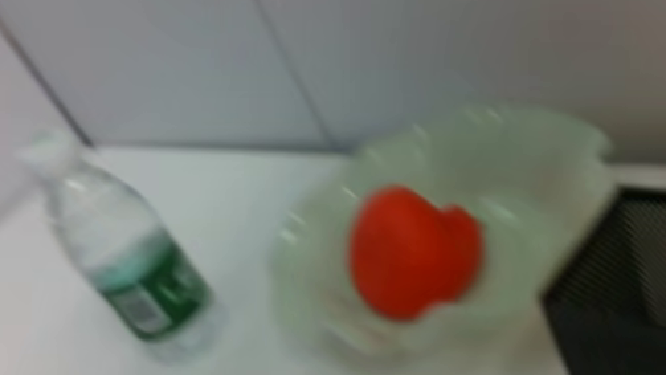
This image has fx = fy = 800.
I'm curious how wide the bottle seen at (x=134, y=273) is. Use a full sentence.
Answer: To fit around the bottle seen at (x=134, y=273), the fingers should spread 6.0 centimetres.
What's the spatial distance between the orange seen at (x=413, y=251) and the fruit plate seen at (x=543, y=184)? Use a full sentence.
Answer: The Euclidean distance from the orange seen at (x=413, y=251) to the fruit plate seen at (x=543, y=184) measures 10.9 centimetres.
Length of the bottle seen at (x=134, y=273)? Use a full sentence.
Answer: A ruler laid along the bottle seen at (x=134, y=273) would read about 17.3 centimetres.
